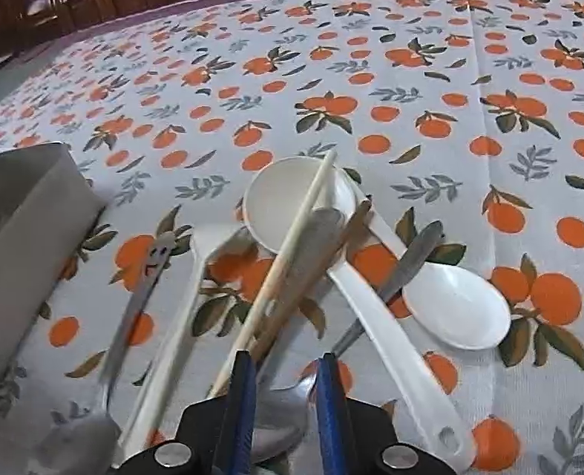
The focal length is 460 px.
The distance between the lens and point (174,344) is 20.5 cm.
The scene depth at point (36,438) is 18.1 cm.
In this image, the depth of point (249,263) is roughly 23.3 cm.
Relative to the camera, point (37,120) sits at a depth of 49.4 cm.
Depth comparison of point (233,243) and point (190,125): the farther is point (190,125).
The distance of point (249,263) from point (194,234) is about 4.4 cm.
The scene depth at point (194,234) is 25.7 cm.
